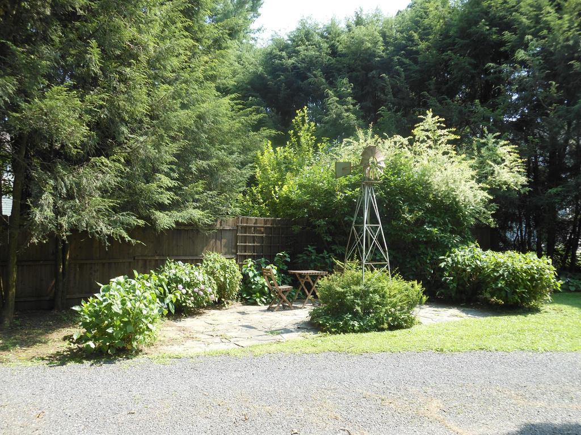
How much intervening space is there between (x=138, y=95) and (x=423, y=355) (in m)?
5.19

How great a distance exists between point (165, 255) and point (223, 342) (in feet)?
10.8

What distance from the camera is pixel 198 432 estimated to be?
2791mm

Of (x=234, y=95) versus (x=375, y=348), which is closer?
(x=375, y=348)

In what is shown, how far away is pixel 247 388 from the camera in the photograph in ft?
11.7

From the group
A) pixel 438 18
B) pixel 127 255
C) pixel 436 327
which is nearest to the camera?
pixel 436 327

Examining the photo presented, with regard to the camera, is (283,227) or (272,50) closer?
(283,227)

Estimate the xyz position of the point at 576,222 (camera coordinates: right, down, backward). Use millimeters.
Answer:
(8342, 141, -12102)

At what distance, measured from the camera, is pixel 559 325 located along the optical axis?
629cm

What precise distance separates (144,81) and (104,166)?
1492mm

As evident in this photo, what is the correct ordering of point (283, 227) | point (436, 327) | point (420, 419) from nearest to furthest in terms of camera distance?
1. point (420, 419)
2. point (436, 327)
3. point (283, 227)

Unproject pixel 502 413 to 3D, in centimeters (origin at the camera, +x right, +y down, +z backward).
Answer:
(161, 149, -315)

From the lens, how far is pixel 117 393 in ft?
11.3

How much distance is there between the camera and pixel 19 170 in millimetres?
5621

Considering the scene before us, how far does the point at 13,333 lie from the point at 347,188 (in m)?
6.55

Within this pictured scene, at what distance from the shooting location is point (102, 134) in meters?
6.33

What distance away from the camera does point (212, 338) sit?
5.51 metres

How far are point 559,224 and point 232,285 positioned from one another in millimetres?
10044

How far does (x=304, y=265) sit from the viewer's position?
9.41m

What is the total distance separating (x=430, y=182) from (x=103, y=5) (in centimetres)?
684

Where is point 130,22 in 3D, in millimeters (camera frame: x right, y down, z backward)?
(-2398, -2935, -6234)

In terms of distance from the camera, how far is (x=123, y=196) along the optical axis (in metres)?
6.35
